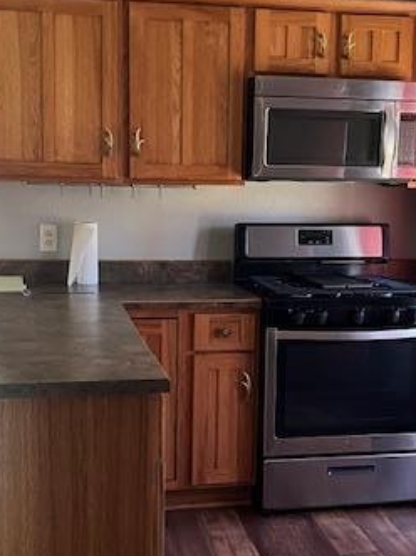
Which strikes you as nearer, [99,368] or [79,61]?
[99,368]

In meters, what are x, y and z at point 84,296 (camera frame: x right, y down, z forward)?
(-0.51, 0.08, 3.22)

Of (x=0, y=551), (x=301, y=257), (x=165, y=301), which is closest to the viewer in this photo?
(x=0, y=551)

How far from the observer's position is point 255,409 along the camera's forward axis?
3.24 meters

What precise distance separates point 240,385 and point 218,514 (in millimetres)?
561

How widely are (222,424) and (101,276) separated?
919 millimetres

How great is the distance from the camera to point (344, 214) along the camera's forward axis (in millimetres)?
3825

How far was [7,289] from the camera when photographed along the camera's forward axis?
3253mm

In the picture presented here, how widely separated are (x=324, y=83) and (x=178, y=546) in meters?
1.99

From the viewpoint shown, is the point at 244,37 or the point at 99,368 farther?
the point at 244,37

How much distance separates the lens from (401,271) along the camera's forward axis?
389 cm

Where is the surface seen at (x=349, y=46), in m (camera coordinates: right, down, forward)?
(0.62, -1.01, 3.35)

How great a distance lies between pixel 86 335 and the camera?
2353 millimetres

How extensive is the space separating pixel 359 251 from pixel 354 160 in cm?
55

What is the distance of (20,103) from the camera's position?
3182mm

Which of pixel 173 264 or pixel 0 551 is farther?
pixel 173 264

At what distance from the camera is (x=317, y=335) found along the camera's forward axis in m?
3.18

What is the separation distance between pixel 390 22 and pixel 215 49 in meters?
0.80

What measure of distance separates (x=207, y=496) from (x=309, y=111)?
1.71 m

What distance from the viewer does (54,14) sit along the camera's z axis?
3159 mm

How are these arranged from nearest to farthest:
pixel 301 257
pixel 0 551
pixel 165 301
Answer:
pixel 0 551 → pixel 165 301 → pixel 301 257

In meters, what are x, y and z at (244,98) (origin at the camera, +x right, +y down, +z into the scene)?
(0.16, -0.78, 3.33)

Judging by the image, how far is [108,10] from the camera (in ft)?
10.5
